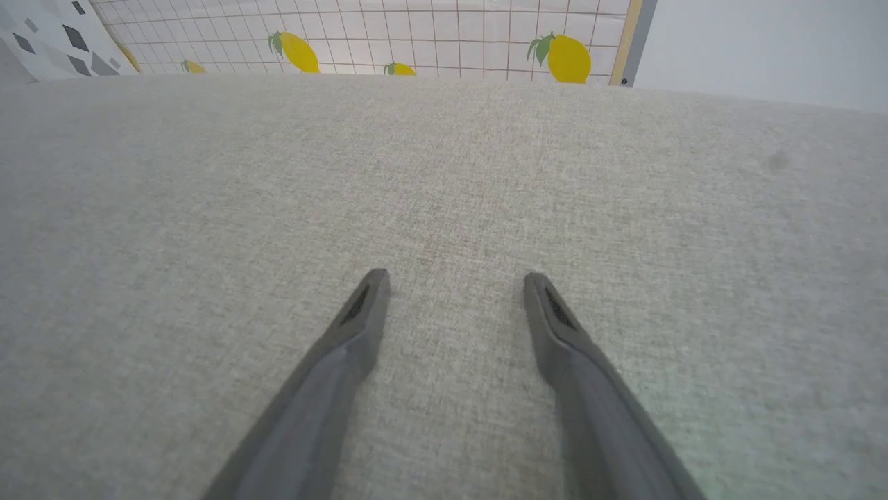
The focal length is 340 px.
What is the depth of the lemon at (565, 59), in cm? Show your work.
True size ≈ 12.3 cm
Edge pixels: (531, 42), (589, 71)
Apparent size = √((589 − 531)² + (71 − 42)²) = 65 px
Distance from the camera = focal length × true size / apparent size = 340 × 12.3 / 65 = 64.3 cm
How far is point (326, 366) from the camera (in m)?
0.075
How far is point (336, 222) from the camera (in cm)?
13.3
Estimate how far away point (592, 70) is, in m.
0.642
